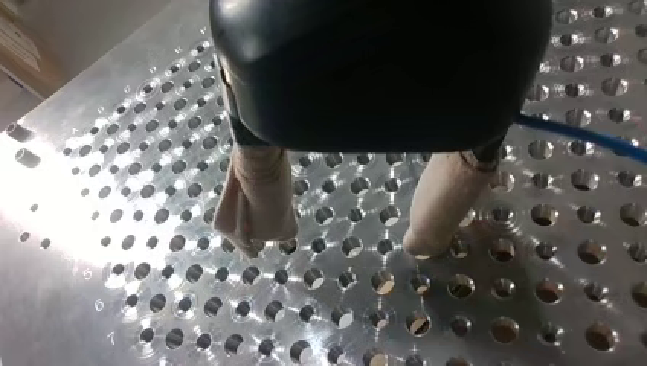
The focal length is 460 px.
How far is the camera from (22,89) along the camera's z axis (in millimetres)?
1271

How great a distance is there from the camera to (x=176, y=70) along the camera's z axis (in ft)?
0.905

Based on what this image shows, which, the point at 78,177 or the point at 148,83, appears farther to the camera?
the point at 148,83

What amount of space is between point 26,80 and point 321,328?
4.644ft

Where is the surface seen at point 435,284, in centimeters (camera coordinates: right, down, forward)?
(3.8, 3.1, 16.7)

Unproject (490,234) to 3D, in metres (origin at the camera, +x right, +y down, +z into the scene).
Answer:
(0.059, 0.013, 0.170)

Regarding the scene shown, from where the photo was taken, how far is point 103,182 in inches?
9.77

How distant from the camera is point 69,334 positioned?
20.6 cm

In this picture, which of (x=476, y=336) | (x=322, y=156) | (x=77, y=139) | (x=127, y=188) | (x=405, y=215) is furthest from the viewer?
(x=77, y=139)

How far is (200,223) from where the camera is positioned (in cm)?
21.4

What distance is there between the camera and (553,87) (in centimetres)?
19.1

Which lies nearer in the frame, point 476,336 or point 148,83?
point 476,336

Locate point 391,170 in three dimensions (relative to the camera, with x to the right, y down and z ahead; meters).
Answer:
(0.027, -0.012, 0.196)

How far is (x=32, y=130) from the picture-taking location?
29.3cm

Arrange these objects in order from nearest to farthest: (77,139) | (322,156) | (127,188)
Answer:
1. (322,156)
2. (127,188)
3. (77,139)

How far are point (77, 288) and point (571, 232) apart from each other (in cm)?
21.2

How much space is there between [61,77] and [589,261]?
64.67 inches

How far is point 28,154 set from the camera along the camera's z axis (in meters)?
0.279

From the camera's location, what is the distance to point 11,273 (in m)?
0.236

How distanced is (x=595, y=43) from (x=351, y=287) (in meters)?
0.144

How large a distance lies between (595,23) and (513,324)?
5.38 inches

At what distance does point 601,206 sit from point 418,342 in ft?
0.261

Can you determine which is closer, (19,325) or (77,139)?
(19,325)
